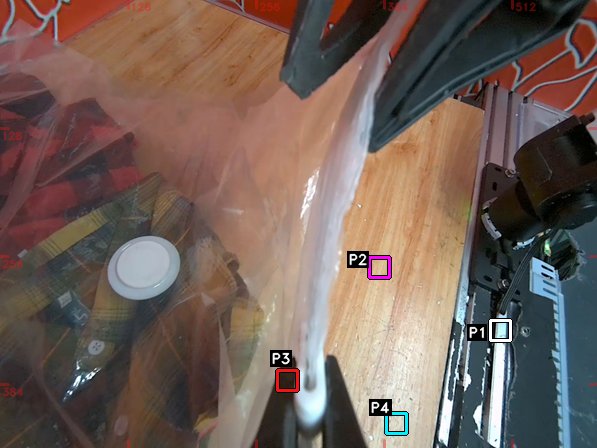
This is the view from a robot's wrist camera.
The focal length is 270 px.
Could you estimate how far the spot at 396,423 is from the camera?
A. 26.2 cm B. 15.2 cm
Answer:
A
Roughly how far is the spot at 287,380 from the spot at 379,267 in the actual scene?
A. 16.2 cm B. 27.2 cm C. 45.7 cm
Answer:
B
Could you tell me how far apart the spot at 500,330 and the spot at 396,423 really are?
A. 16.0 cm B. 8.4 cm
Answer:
A
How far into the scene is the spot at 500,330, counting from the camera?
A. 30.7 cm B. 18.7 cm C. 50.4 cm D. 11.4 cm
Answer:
A
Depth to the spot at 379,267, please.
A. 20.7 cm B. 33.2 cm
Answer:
B
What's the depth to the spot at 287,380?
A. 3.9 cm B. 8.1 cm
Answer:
B
